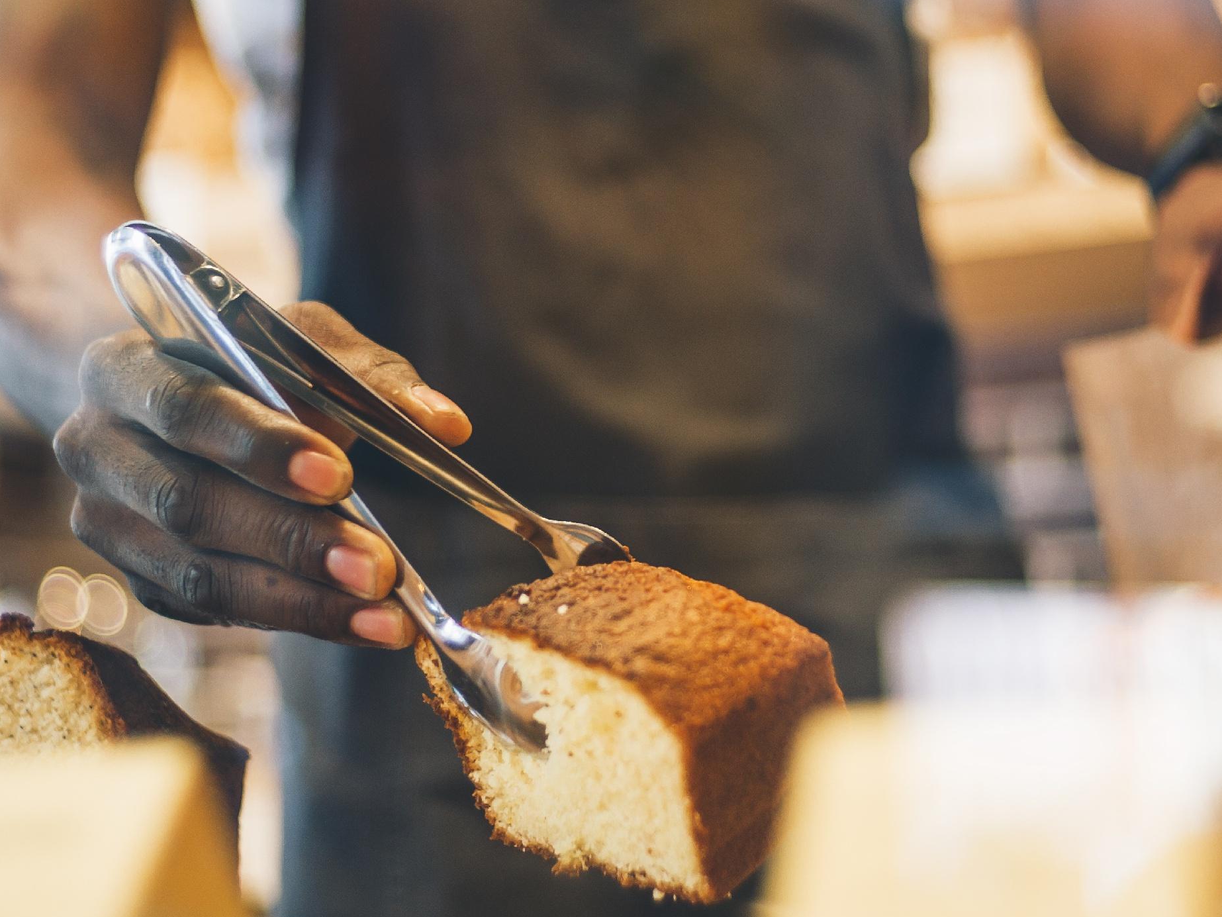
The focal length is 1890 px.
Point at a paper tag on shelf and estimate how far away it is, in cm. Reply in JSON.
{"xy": [28, 916], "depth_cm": 38.6}
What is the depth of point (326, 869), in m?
0.660
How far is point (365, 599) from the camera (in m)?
0.534
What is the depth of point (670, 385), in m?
0.743
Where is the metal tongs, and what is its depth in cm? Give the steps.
Pixel: (333, 389)
Edges: (132, 220), (545, 744)
Span in pixels = √((545 − 132)² + (744 − 220)²) = 667 px
Physical span ≈ 19.1 cm
Distance = focal length × physical span ÷ span in pixels = 1890 × 19.1 ÷ 667 = 54.1 cm
